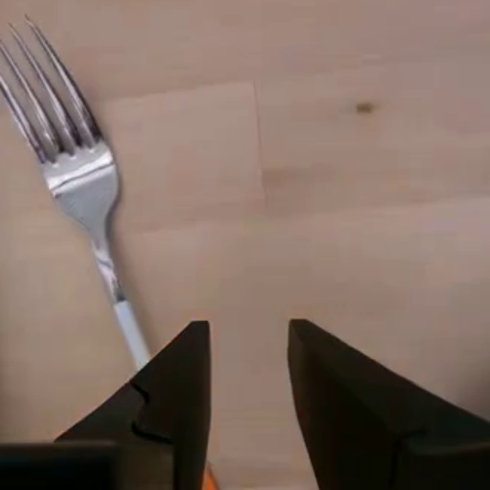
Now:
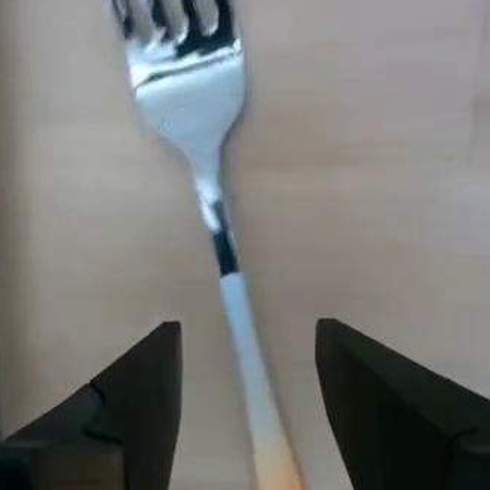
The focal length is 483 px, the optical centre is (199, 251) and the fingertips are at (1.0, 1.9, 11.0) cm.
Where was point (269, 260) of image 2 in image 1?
[147, 292]
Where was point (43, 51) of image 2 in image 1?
out of view
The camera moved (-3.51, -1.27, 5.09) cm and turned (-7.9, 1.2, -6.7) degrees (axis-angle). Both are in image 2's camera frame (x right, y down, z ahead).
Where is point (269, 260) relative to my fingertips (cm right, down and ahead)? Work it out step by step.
Match in image 1: (147, 292)
Lens distortion: small
Without the rotation = (147, 292) rotated by (7.9, -1.2, 6.7) degrees = (136, 218)
Disparity in x = 136 - 269 = -133 px
Pixels from centre = 136 - 199 = -63 px
Depth = (focal length · move right - pixels from centre · move ahead) / disparity = (483 · (-3.51) - (-63) · 5.09) / (-133) = (-1695.33 - (-320.67)) / (-133) = -1374.66 / (-133) = 10.3 cm
Right of the camera = (x - centre x) · depth / focal length = (269 - 199) · 10.3 / 483 = 1.5 cm
Down from the camera = (y - centre y) · depth / focal length = (260 - 251) · 10.3 / 483 = 0.2 cm
Offset = (right, down, depth) - fingertips = (1.5, 0.2, 10.3) - (1.0, 1.9, 11.0) = (0.5, -1.7, -0.7) cm
Between the fingers? maybe
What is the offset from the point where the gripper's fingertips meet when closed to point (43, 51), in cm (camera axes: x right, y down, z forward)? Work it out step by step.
Match in image 1: out of view, so can't triangulate
Depth ≈ 10.3 cm
Right of the camera = (x - centre x) · depth / focal length = (43 - 199) · 10.3 / 483 = -3.3 cm
Down from the camera = (y - centre y) · depth / focal length = (51 - 251) · 10.3 / 483 = -4.3 cm
Offset = (right, down, depth) - fingertips = (-3.3, -4.3, 10.3) - (1.0, 1.9, 11.0) = (-4.3, -6.2, -0.7) cm
Between the fingers? no
